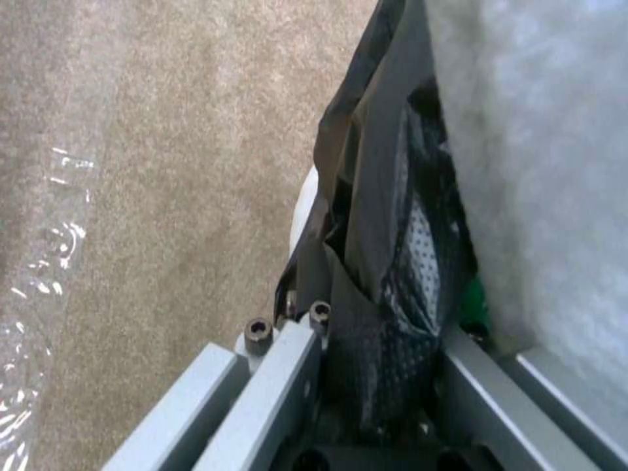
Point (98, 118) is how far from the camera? 0.365 m
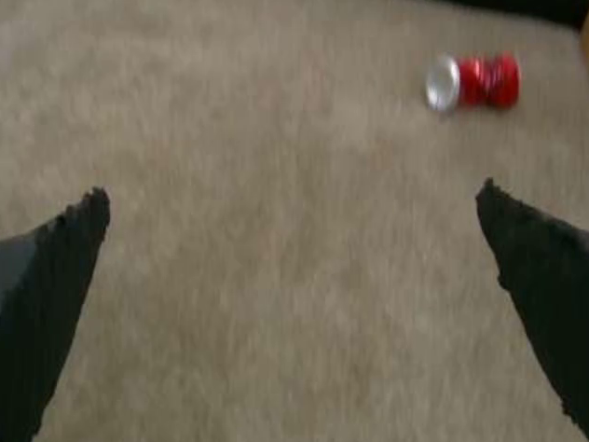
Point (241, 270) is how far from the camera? 0.466 m
